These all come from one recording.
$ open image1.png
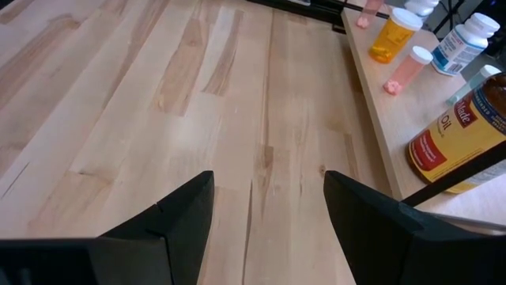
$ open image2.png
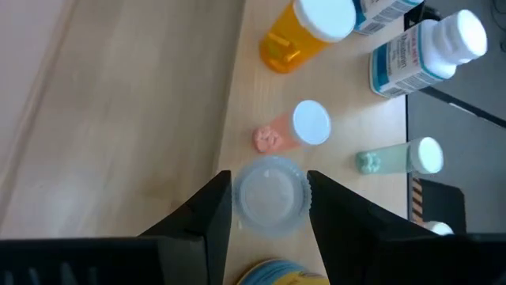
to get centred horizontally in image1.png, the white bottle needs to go left.
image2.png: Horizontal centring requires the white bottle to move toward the left.
